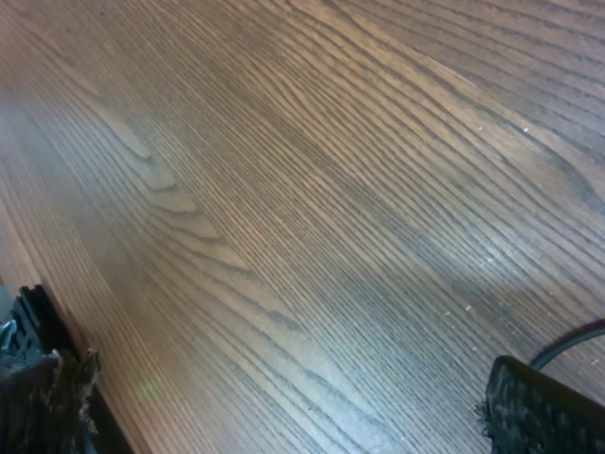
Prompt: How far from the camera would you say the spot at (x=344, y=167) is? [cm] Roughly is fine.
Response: 24 cm

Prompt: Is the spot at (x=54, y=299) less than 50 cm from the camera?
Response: yes

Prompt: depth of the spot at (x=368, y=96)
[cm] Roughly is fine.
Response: 23 cm

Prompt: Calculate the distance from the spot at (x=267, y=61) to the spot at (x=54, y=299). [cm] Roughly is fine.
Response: 32 cm

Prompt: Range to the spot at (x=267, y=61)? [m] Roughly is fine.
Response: 0.26 m

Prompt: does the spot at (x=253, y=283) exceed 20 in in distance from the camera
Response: no

